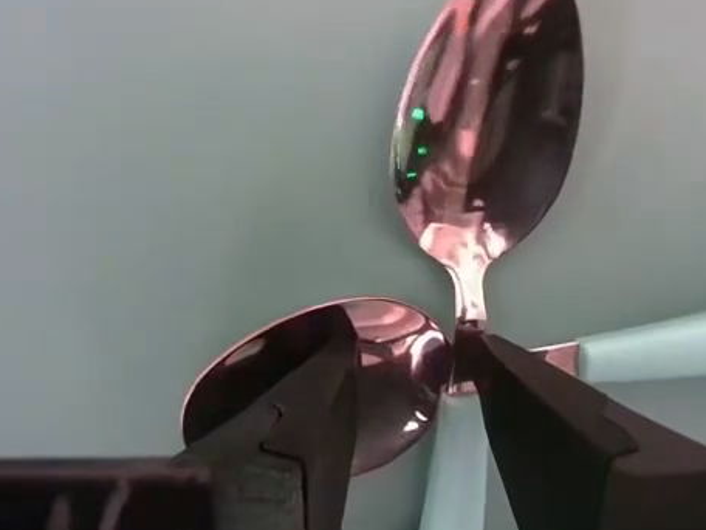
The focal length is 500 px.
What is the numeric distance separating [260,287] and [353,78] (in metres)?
0.053

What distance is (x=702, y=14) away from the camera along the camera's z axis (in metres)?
0.111

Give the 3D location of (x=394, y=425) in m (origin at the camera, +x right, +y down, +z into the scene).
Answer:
(0.010, 0.038, 0.119)

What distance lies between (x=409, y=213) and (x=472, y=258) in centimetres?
1.8

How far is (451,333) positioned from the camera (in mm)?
123

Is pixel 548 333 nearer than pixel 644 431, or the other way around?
pixel 644 431

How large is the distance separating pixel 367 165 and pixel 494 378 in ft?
0.181

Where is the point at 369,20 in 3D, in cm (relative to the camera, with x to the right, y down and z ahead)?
(0.4, -5.3, 10.8)

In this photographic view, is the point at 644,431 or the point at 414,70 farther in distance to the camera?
the point at 414,70

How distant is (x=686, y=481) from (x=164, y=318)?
0.108 metres

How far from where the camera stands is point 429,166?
10.6cm

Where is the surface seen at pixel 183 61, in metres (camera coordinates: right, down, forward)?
(-0.035, -0.042, 0.104)

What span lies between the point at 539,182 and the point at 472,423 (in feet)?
0.202

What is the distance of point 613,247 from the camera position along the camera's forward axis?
4.88 inches

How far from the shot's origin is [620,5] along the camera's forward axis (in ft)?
0.347

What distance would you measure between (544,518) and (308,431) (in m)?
0.039

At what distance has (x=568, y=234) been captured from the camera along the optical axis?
0.120m

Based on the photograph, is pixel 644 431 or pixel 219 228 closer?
pixel 644 431

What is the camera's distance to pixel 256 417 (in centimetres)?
6.8

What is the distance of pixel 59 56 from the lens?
0.096 meters

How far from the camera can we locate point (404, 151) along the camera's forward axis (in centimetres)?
10.5
